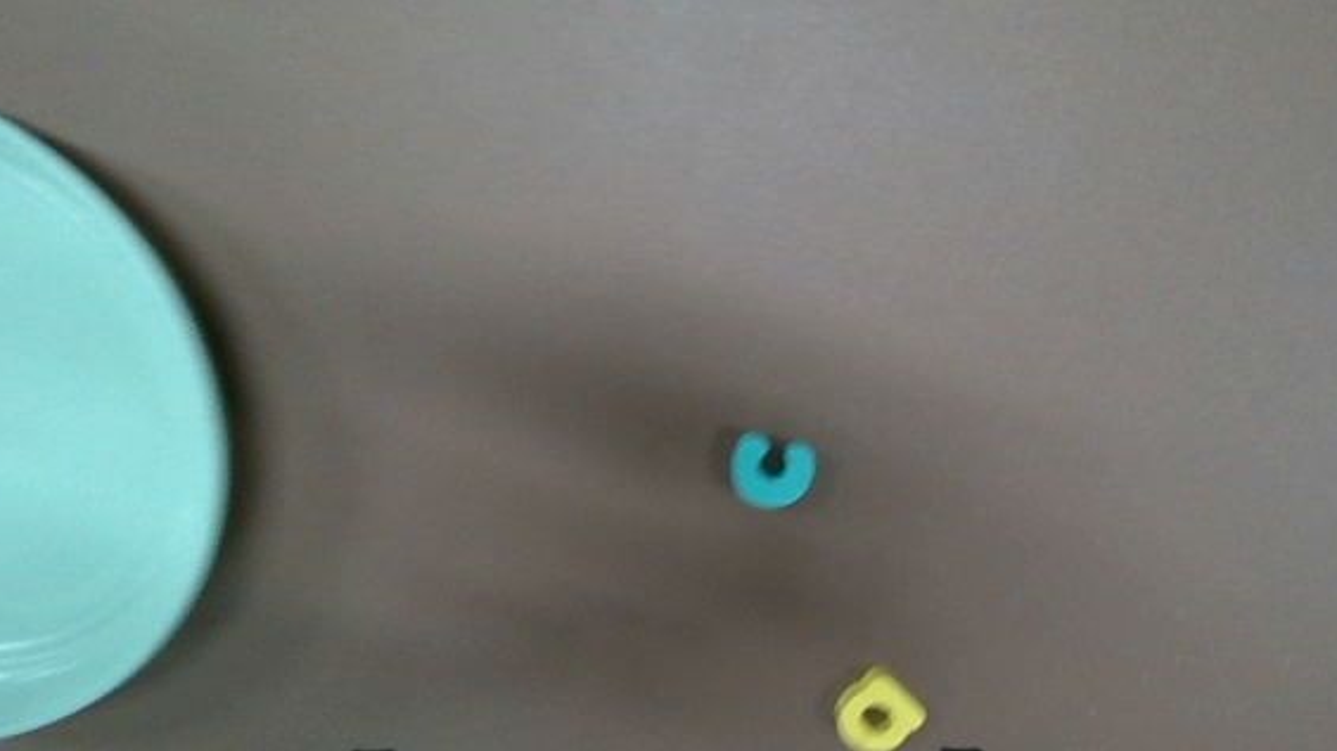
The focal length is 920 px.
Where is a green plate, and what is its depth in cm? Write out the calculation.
Location: (96, 458)
Endpoints: (94, 188), (94, 700)
Apparent size = 700 - 188 = 512 px
True size ≈ 15.2 cm
Distance from the camera = focal length · true size / apparent size = 920 · 15.2 / 512 = 27.3 cm
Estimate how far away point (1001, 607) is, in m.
0.306
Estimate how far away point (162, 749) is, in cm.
31.1
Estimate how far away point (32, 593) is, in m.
0.289
